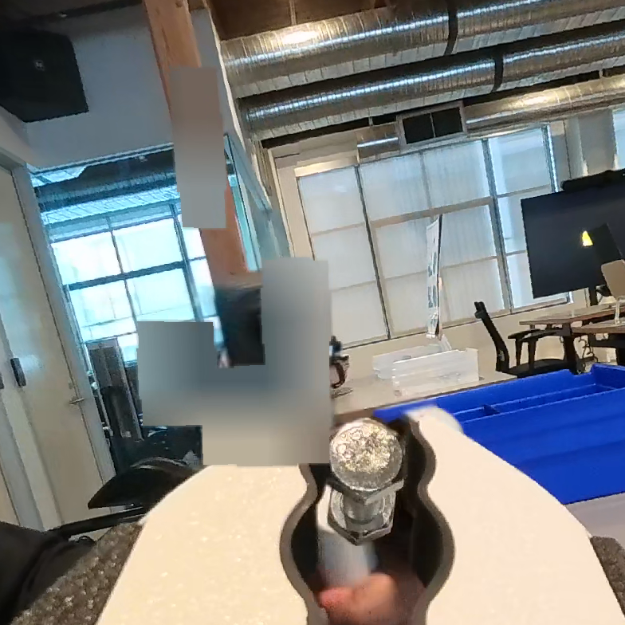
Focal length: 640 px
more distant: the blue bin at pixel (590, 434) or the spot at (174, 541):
blue bin at pixel (590, 434)
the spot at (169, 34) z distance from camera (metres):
3.343
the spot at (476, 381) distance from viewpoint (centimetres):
214.7
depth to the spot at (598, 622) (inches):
2.7
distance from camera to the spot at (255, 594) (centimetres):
7.5
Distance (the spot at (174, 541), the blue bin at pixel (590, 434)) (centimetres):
55.9
